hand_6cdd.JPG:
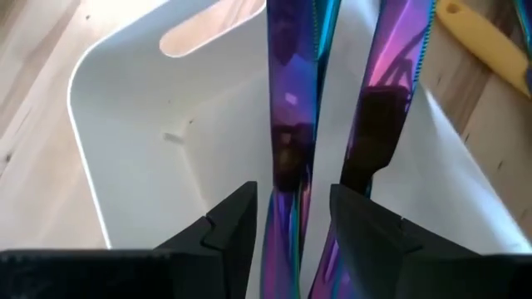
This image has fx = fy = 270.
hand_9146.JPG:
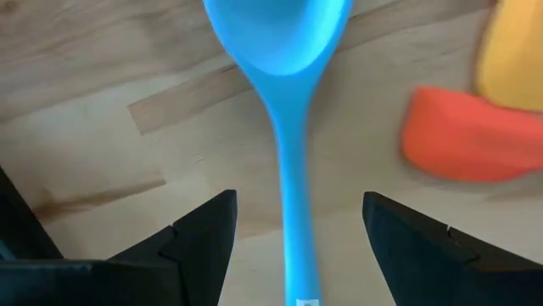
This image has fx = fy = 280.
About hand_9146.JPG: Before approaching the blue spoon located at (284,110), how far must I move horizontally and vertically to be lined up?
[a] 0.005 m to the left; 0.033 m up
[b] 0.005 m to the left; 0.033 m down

a

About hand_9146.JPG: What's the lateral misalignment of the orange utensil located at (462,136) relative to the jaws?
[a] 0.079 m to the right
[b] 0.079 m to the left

a

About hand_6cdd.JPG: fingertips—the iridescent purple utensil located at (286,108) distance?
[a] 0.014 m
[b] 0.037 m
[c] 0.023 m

b

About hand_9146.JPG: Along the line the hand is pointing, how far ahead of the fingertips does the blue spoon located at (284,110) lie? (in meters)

0.020 m

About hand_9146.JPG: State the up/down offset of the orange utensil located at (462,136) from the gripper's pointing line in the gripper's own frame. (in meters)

0.020 m up

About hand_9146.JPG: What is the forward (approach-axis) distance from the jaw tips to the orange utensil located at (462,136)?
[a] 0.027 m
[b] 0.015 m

a

